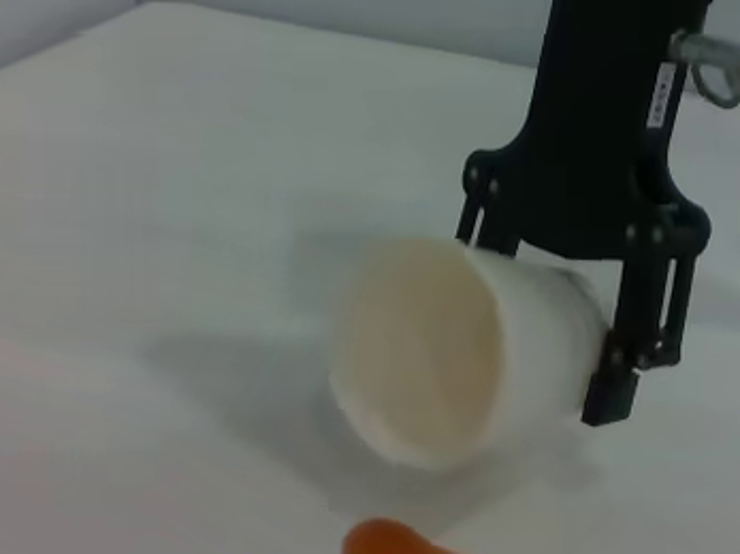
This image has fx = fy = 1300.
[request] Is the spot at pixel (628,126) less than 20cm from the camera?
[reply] no
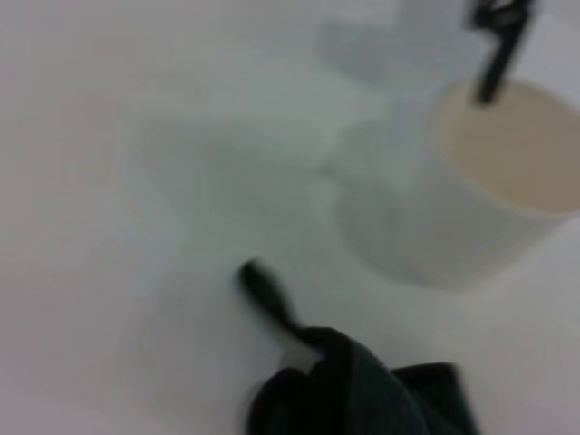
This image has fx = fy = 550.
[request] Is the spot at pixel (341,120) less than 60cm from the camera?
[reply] yes
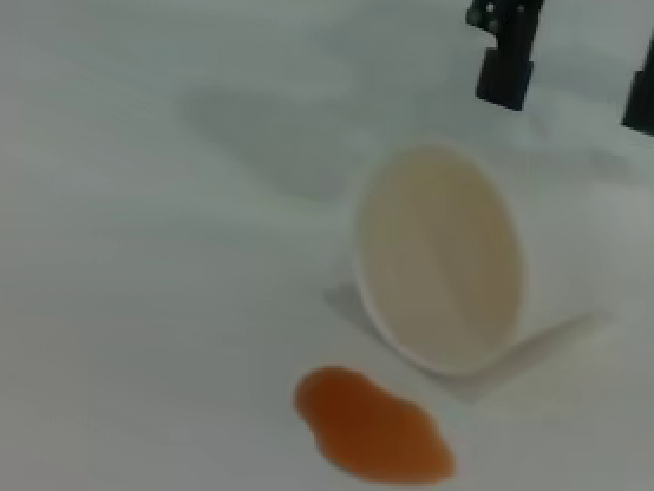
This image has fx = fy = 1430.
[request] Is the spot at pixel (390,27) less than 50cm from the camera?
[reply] no
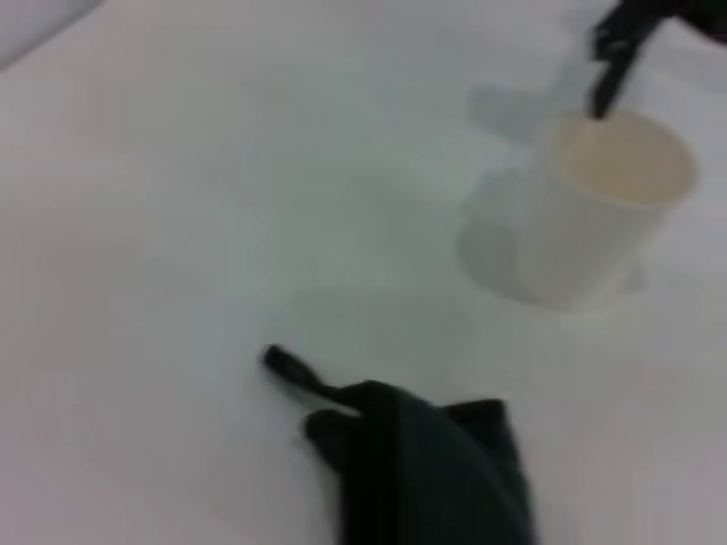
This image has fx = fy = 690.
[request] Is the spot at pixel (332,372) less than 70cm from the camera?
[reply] yes
